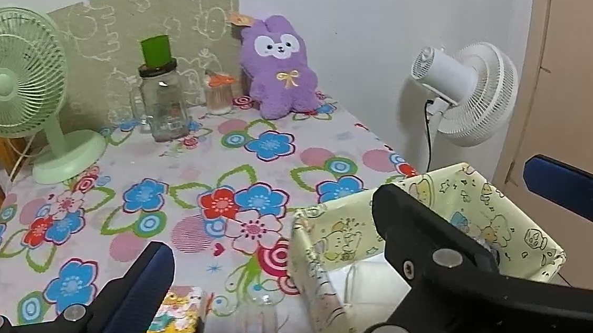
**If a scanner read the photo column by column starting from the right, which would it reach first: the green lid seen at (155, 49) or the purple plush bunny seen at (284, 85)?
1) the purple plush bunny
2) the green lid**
1

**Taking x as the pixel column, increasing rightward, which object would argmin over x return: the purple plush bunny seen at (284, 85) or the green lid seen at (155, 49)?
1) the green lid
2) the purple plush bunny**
1

